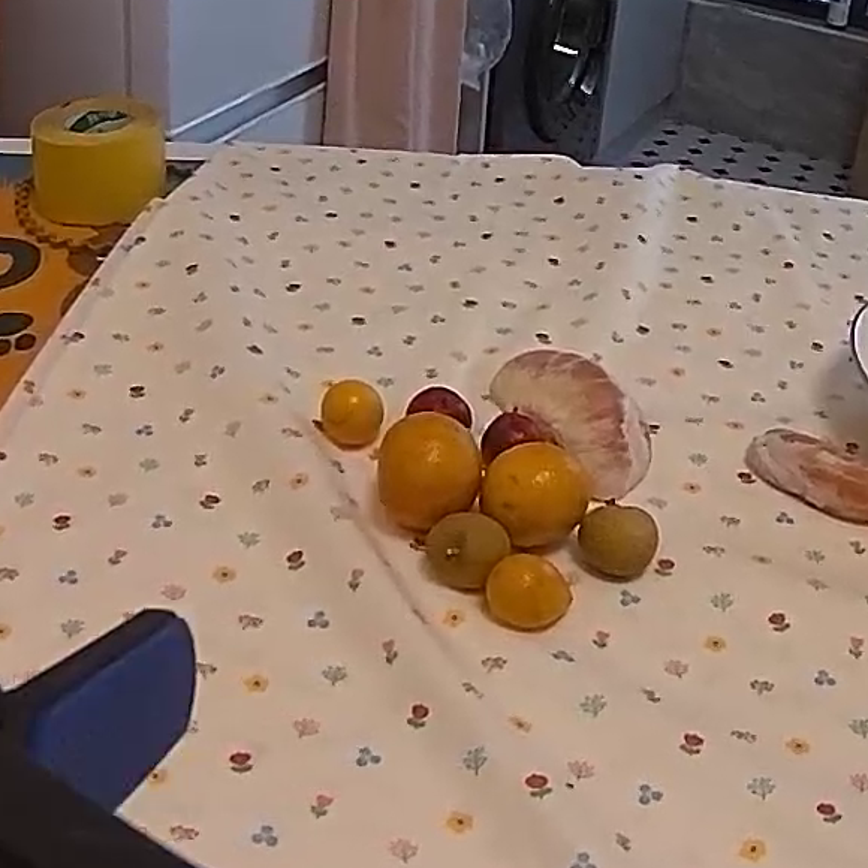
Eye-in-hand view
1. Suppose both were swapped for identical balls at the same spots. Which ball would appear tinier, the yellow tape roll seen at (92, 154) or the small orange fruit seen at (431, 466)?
the yellow tape roll
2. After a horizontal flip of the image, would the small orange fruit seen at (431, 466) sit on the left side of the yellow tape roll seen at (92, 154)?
yes
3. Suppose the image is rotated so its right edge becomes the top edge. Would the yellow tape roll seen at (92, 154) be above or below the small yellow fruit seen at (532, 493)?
below
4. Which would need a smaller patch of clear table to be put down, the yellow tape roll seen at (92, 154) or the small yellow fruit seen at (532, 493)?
the small yellow fruit
